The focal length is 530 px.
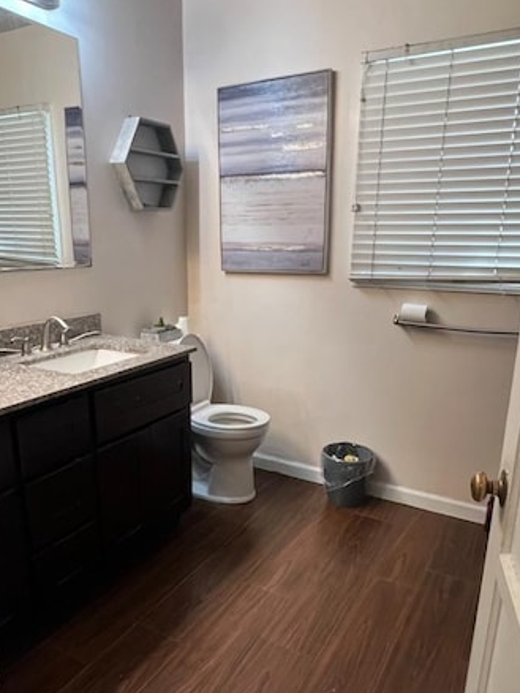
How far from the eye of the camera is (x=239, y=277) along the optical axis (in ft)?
9.55

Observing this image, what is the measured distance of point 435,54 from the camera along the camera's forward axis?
2341mm

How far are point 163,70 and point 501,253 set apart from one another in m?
1.82

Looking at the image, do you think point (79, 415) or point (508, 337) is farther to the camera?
point (508, 337)

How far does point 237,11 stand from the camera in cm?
268

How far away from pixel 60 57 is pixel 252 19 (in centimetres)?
98

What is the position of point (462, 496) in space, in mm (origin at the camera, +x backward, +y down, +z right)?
(-2564, 742, 972)

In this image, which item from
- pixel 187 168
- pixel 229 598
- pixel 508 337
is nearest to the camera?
pixel 229 598

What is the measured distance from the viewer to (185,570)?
2090 mm

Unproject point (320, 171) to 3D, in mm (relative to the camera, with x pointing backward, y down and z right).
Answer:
(-2604, -808, 274)

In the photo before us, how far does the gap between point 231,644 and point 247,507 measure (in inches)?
36.7

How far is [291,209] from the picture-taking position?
2.69 m

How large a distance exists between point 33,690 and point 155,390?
109 centimetres

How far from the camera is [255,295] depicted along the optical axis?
2.88m

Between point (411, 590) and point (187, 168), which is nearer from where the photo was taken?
point (411, 590)

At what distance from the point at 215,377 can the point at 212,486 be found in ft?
2.23

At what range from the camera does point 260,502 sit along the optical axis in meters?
2.66

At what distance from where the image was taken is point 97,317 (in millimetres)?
2450

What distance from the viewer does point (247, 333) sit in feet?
9.64

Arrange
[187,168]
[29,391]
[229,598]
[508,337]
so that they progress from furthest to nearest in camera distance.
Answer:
[187,168]
[508,337]
[229,598]
[29,391]

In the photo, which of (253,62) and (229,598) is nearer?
(229,598)

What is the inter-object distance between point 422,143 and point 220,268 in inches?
45.5

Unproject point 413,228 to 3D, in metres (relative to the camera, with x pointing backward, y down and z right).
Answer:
(-2.49, -0.51, 0.69)
